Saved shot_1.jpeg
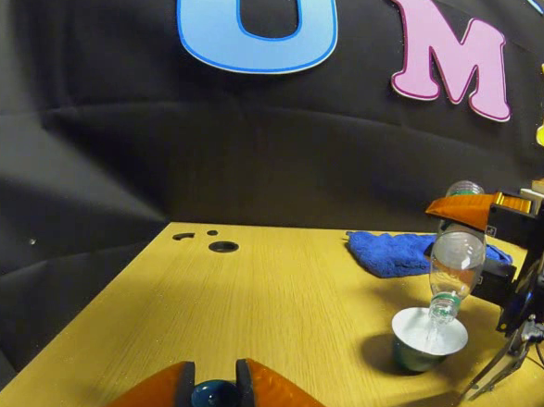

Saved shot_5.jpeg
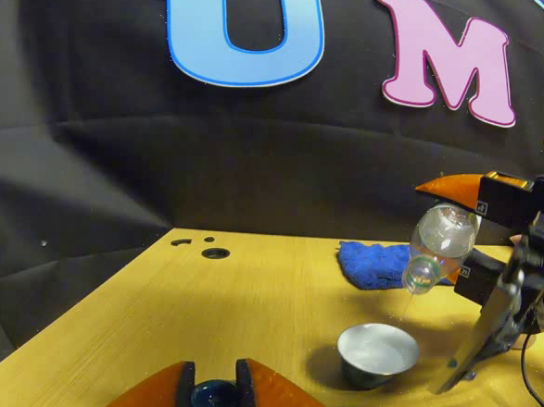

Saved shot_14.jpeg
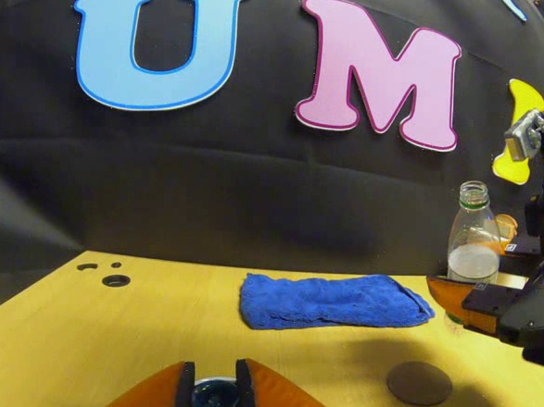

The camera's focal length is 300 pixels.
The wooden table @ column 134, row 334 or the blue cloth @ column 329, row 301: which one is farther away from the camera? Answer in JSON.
{"value": "blue cloth"}
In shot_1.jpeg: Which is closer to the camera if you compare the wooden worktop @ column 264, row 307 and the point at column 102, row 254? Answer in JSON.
{"value": "wooden worktop @ column 264, row 307"}
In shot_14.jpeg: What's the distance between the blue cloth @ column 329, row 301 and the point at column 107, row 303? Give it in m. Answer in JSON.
{"value_m": 0.37}
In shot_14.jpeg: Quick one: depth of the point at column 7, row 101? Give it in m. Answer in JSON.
{"value_m": 0.40}
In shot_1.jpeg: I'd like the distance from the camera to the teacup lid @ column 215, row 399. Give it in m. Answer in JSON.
{"value_m": 0.10}
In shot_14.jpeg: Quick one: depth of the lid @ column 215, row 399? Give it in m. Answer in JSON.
{"value_m": 0.10}
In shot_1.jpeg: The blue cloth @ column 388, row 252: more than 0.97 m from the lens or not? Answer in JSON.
{"value": false}
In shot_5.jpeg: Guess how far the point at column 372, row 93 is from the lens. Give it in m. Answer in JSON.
{"value_m": 0.52}
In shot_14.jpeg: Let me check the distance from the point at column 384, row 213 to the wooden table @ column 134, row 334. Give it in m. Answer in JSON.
{"value_m": 0.52}
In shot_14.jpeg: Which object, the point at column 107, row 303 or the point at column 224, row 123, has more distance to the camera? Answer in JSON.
{"value": "point at column 224, row 123"}
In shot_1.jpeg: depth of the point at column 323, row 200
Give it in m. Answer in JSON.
{"value_m": 0.63}
